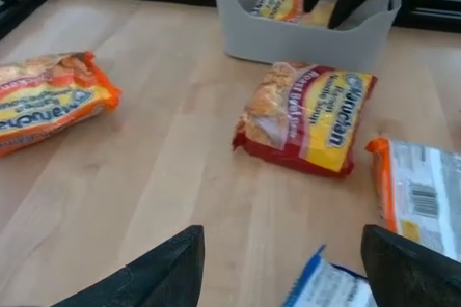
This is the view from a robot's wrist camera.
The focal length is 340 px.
Q1. How much farther forward along the gripper's pointing direction is the packet at <17, 102> than the fingertips (cm)?
A1. around 20.7 cm

Q2. how far left right up down to get on the packet at <17, 102>
(Unit: cm)
A2. left by 22.2 cm, then up by 2.4 cm

Q3. how much further does the gripper need to advance to be level with the grey bin at <266, 40>
(Unit: cm)
A3. around 29.6 cm

Q4. From what the wrist cam shows, up or down to be dead-on the grey bin at <266, 40>?
A4. up

